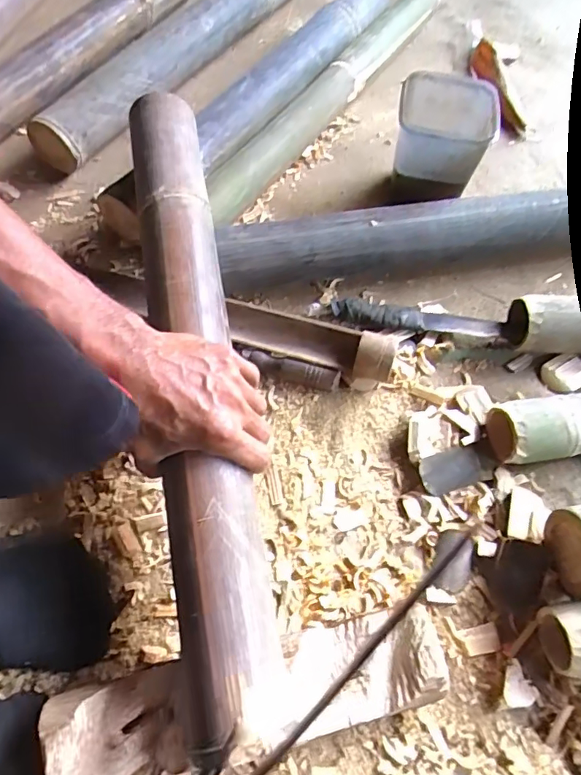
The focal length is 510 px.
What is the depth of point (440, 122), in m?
0.554
